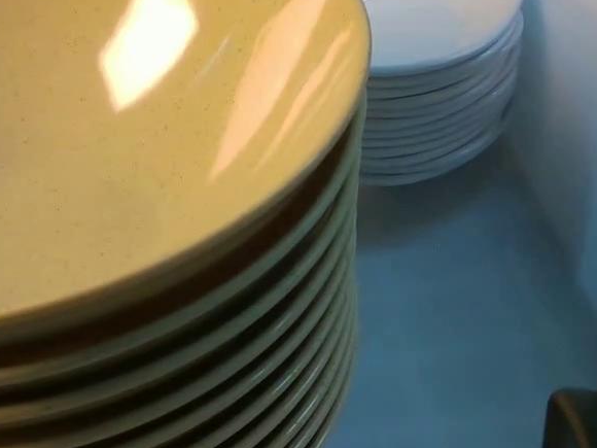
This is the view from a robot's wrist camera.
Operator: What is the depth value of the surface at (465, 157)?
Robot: Somewhere near 0.489 meters.
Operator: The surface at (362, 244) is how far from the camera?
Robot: Its depth is about 0.488 meters.
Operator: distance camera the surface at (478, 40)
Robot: The camera is 0.447 meters from the surface at (478, 40).
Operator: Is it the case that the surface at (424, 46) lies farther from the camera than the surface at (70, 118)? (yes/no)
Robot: Yes
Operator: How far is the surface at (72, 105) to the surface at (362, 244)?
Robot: 0.188 meters
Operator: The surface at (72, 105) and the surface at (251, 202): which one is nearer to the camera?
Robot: Looks like the surface at (251, 202).
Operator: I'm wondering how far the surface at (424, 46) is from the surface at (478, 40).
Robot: Roughly 0.025 meters.
